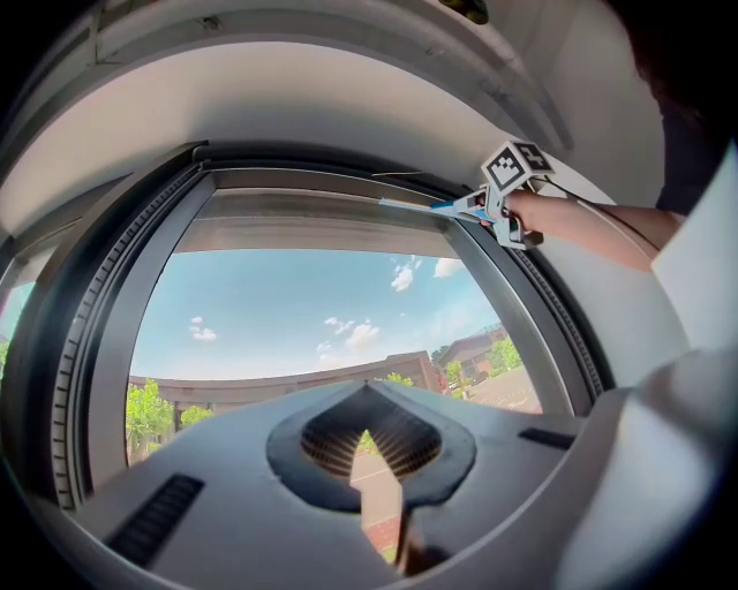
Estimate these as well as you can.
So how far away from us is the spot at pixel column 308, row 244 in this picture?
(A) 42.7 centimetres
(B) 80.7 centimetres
A
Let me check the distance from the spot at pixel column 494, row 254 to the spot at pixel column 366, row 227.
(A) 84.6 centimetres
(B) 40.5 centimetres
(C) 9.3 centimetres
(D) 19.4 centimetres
B
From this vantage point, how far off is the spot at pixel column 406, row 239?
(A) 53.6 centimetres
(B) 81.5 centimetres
A
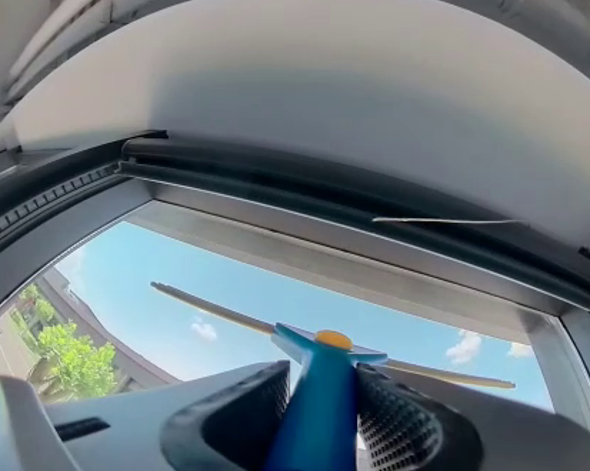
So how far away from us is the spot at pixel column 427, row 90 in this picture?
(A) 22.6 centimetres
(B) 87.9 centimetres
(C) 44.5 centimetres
A
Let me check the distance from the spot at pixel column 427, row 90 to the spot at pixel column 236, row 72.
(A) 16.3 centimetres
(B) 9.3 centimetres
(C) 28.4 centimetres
C
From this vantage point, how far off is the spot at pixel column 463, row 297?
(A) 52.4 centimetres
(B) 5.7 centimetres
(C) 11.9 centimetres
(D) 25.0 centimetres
D
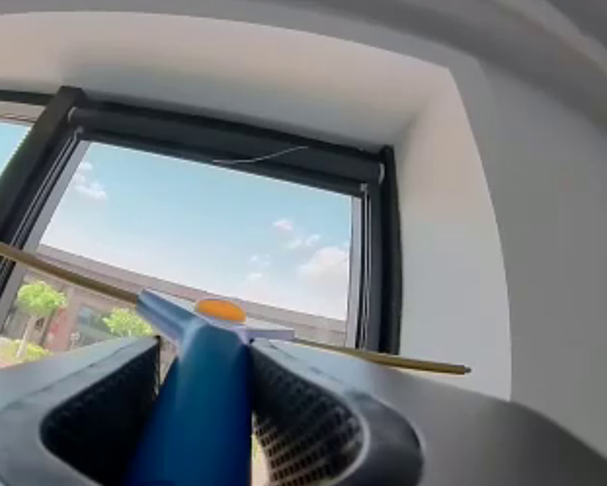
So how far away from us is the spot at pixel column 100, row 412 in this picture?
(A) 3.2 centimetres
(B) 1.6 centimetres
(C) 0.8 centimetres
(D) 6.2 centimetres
D
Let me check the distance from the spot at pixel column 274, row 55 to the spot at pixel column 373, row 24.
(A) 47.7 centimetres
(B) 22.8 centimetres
B
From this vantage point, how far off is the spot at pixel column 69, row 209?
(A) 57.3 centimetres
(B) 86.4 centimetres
A
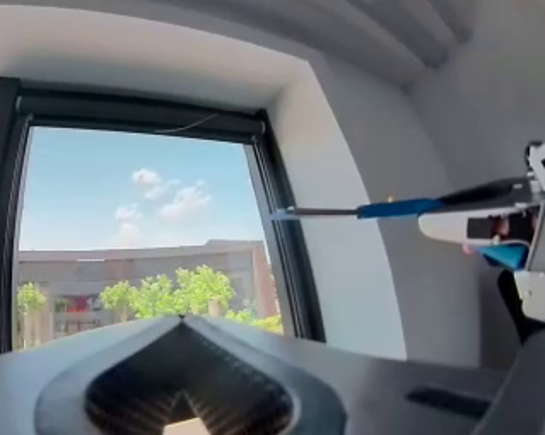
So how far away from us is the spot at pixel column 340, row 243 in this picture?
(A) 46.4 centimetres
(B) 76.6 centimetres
B
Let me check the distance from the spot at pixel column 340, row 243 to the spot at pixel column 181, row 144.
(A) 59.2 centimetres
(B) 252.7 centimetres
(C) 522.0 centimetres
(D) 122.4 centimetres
A
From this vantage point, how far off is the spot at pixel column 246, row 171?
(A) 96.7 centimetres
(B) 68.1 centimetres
A
